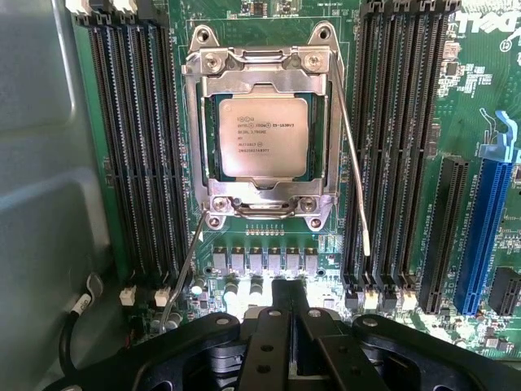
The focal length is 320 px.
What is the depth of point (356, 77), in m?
0.148
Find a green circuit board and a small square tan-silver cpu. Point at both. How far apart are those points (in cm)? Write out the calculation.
Green circuit board: pixel (483, 42), depth ~ 14.3 cm
Small square tan-silver cpu: pixel (263, 130), depth ~ 15.3 cm
Difference in the image plane ~ 10.7 cm
Depth difference = 15.3 - 14.3 = 1.0 cm
Distance = sqrt(difference in the image plane**2 + depth difference**2) = sqrt(10.7**2 + 1.0**2) = 10.7 cm
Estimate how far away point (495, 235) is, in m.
0.163
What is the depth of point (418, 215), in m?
0.169
